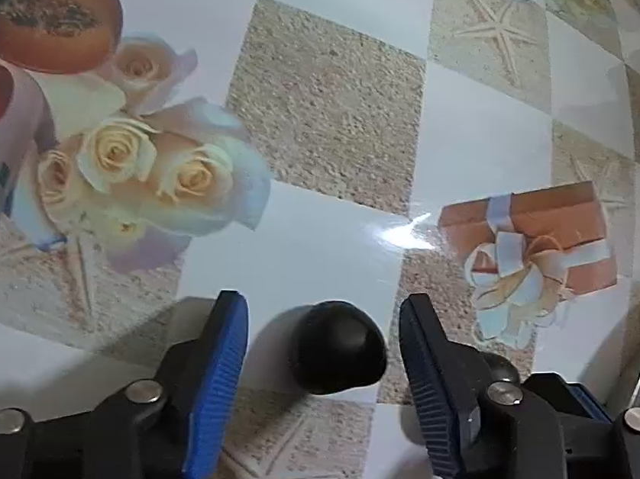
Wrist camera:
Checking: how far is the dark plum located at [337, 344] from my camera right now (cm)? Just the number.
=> 11.5
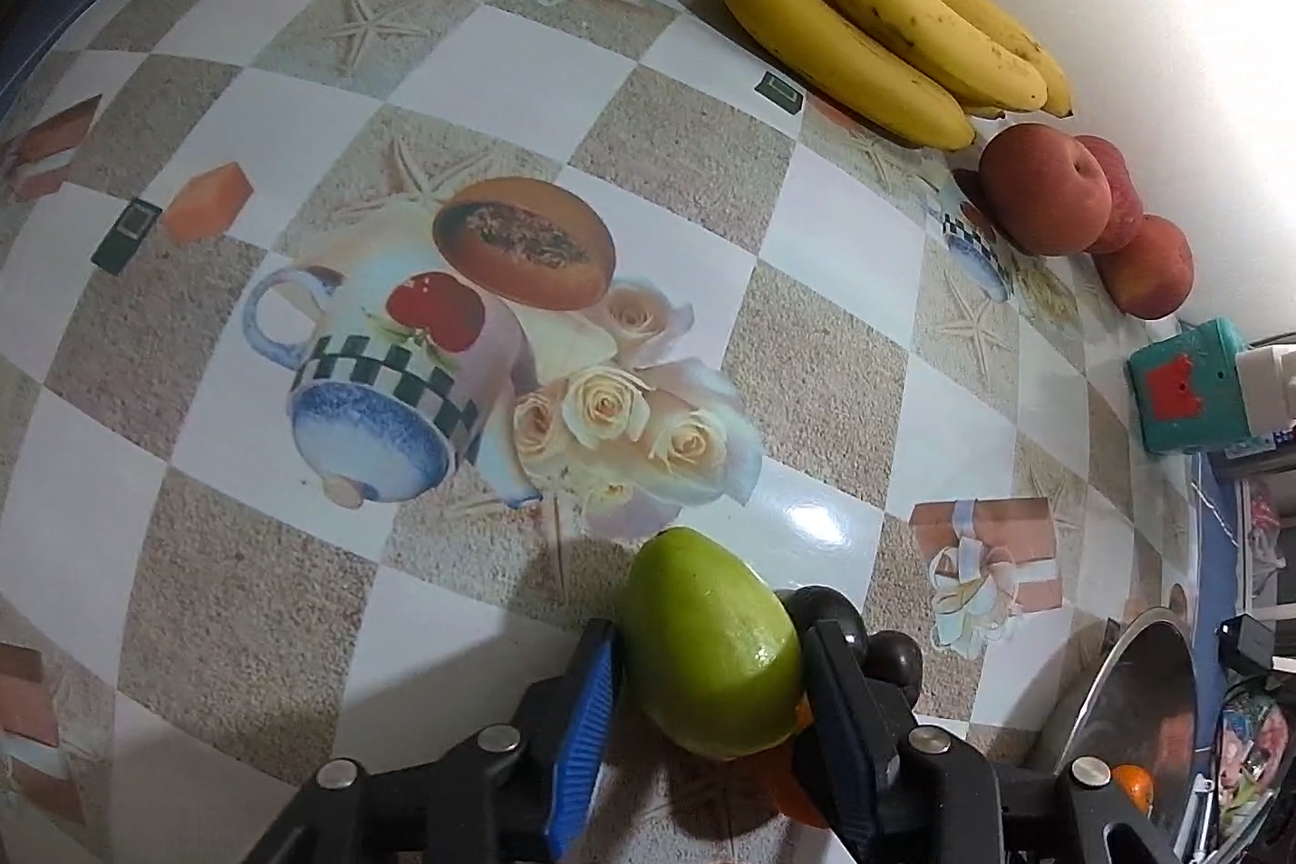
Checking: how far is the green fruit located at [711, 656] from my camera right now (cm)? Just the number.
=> 10.5
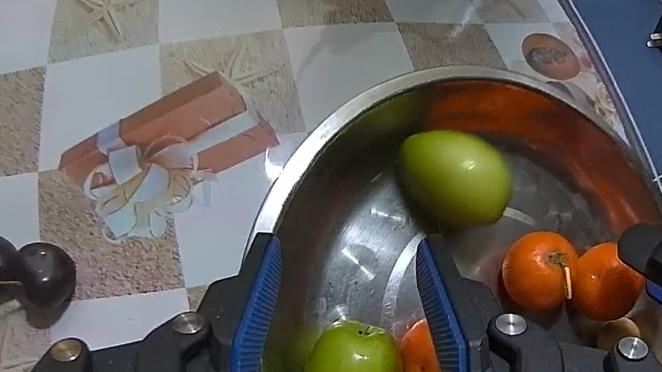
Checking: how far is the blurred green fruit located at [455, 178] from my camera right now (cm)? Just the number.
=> 17.3
